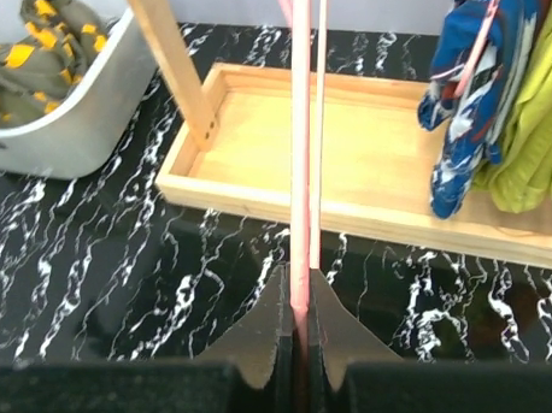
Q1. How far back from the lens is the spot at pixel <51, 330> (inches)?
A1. Roughly 25 in.

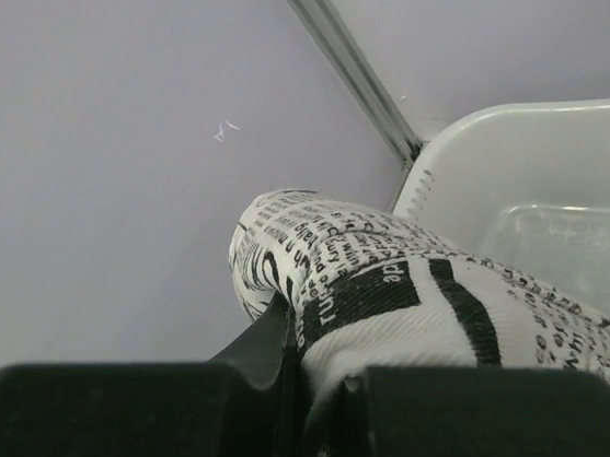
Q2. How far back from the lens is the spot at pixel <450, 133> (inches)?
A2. Roughly 17 in.

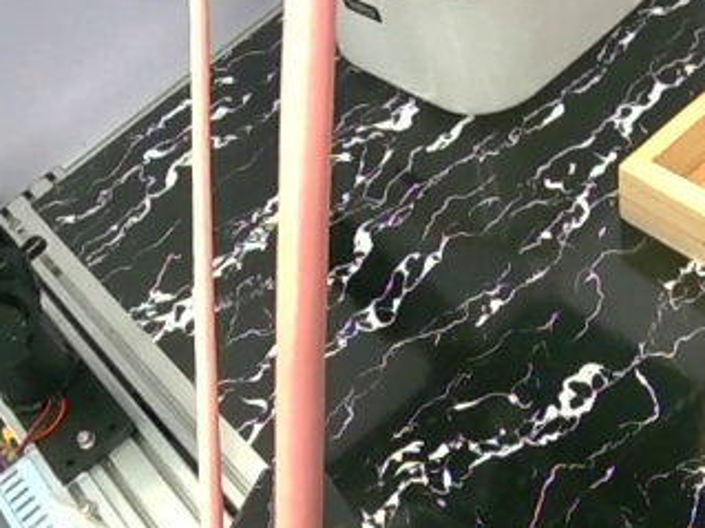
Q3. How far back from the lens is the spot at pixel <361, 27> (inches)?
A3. Roughly 30 in.

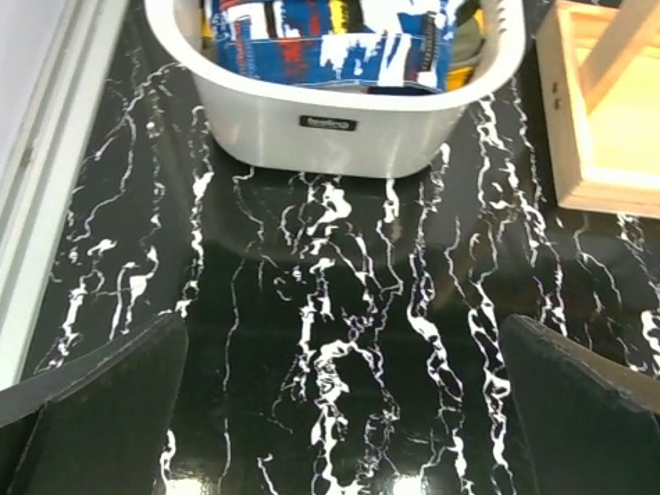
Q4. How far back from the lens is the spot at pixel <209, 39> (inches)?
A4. Roughly 19 in.

